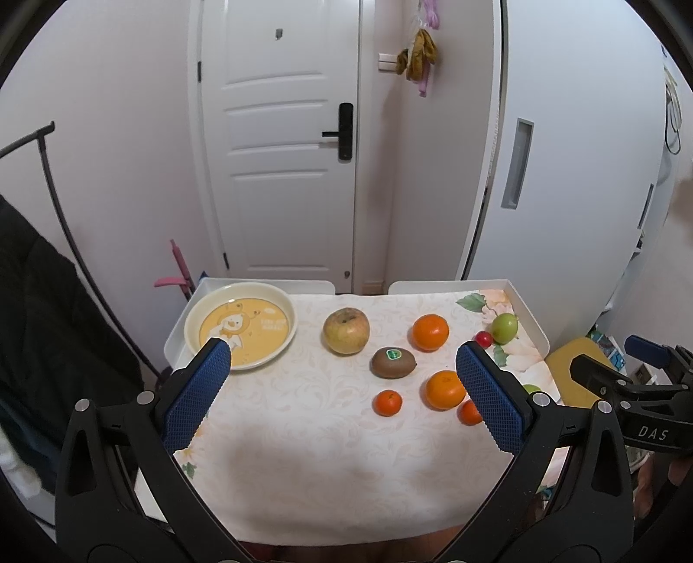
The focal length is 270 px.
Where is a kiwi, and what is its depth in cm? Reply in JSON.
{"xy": [390, 362], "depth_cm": 35.1}
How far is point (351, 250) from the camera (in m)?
1.462
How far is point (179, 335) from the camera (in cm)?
37.6
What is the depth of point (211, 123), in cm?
102.8
